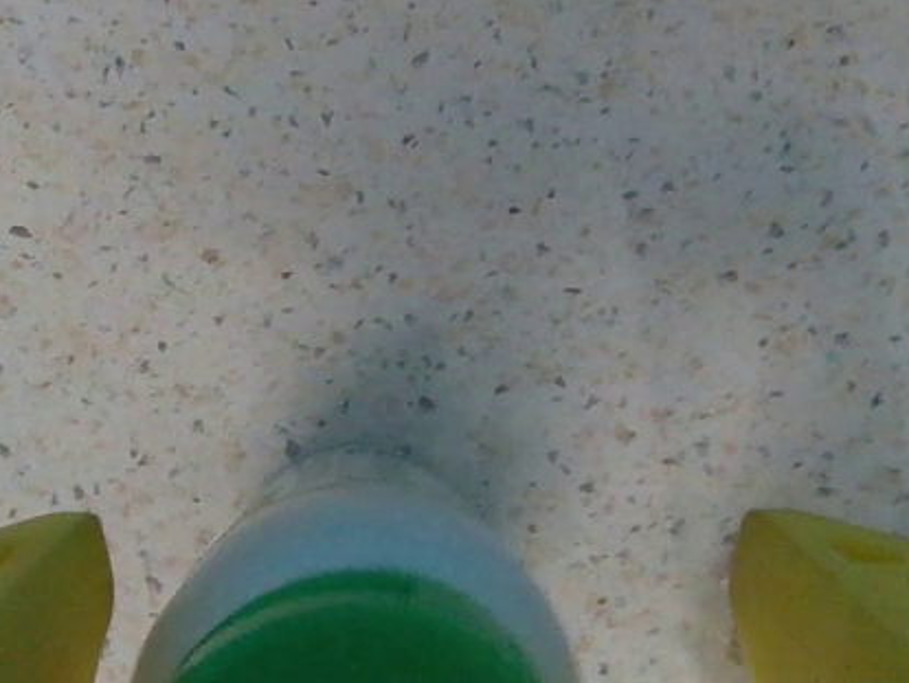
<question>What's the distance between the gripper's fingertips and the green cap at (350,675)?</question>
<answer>Looks like 0.7 inches.</answer>
